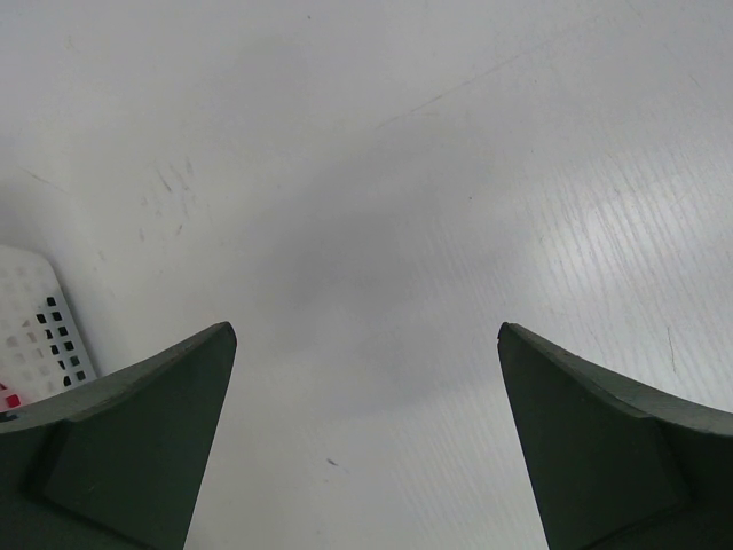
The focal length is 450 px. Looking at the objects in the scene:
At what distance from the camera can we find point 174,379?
106mm

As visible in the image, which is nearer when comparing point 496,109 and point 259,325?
point 496,109

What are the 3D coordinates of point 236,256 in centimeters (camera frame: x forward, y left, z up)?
(27.9, 8.2, 1.6)

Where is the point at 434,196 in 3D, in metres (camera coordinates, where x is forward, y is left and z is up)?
(0.246, -0.036, 0.047)

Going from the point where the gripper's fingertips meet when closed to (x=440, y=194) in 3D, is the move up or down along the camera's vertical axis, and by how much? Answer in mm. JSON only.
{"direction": "up", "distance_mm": 65}

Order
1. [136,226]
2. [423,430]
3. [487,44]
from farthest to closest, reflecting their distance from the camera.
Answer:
[136,226]
[423,430]
[487,44]

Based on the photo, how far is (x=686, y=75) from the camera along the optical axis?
0.693ft

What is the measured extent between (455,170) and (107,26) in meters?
0.238

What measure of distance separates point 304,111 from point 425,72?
0.071 metres

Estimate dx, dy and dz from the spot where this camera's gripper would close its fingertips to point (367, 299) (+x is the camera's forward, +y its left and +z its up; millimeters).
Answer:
(113, -1, 7)

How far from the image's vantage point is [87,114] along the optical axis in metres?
0.292

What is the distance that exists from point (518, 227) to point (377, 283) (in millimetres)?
83

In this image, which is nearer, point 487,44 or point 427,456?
point 487,44

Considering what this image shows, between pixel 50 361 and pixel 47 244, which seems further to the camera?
pixel 47 244

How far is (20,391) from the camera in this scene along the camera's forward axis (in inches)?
9.48

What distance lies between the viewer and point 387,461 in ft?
0.893

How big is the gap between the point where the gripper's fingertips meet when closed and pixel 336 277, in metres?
0.119

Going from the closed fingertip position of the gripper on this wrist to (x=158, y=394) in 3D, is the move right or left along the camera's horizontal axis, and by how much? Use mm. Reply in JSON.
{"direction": "left", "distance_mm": 45}

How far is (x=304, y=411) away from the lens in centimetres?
28.1

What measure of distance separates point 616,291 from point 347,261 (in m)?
0.145

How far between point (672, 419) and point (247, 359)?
9.86 inches

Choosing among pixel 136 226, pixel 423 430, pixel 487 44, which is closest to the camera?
pixel 487 44

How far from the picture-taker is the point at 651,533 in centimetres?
7.2

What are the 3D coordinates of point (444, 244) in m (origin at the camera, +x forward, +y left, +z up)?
(0.248, -0.042, 0.021)

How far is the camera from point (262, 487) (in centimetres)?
29.5

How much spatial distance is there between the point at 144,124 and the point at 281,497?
256 millimetres

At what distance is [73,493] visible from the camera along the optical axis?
71mm
